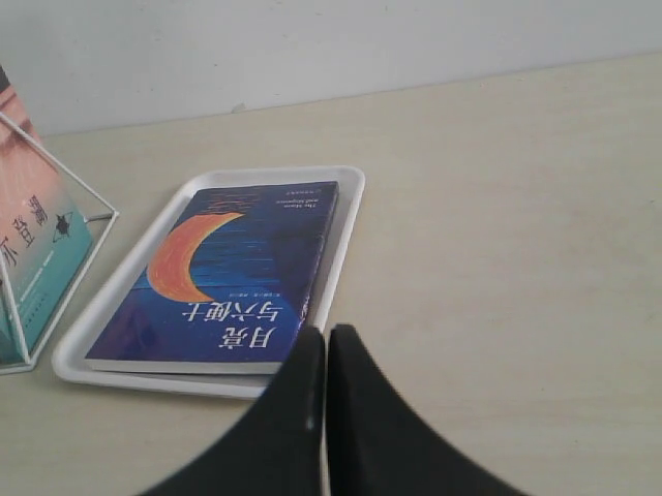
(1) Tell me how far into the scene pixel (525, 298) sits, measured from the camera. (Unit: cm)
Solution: 34.4 centimetres.
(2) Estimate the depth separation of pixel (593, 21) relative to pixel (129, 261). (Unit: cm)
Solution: 13.6 centimetres.
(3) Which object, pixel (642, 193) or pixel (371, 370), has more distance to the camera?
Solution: Pixel (642, 193).
